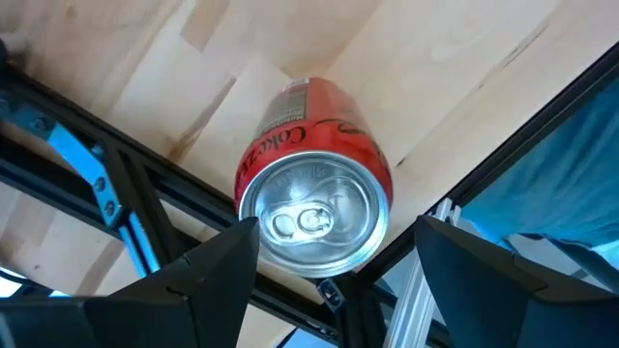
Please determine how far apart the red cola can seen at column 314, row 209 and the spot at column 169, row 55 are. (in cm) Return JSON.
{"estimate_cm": 15.6}
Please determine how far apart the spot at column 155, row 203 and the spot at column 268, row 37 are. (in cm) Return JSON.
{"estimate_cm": 12.5}
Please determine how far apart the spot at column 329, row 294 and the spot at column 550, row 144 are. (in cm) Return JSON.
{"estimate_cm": 31.8}
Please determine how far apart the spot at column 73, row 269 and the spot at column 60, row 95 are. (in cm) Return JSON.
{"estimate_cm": 16.4}
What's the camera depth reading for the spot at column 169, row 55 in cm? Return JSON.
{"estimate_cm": 19.9}
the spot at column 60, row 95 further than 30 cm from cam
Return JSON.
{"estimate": false}
